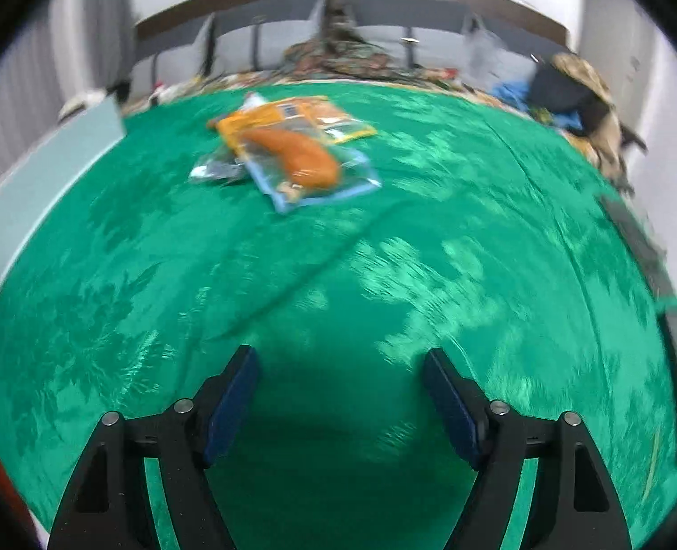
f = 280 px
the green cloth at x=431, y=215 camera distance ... 7.4 inches.
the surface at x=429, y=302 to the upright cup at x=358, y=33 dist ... No upright cup visible.
